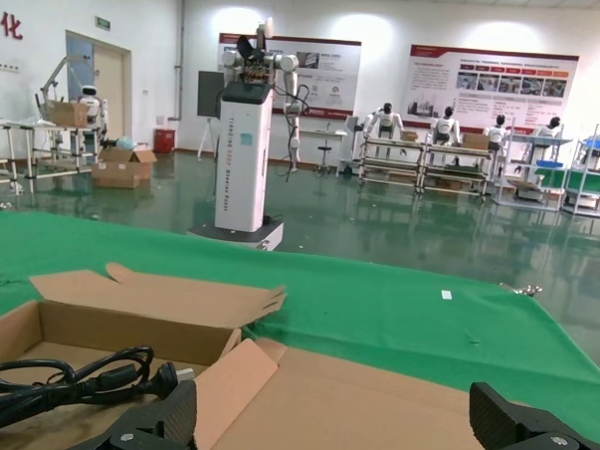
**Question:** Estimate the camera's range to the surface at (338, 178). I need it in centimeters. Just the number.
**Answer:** 619.4

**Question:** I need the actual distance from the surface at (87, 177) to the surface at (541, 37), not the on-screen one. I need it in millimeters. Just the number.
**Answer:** 6694

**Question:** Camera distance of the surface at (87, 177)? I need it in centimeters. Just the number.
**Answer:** 504.6

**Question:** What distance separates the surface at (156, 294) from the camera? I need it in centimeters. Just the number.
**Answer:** 59.1

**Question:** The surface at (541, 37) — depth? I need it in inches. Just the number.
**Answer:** 222.9

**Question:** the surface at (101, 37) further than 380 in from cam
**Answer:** No.

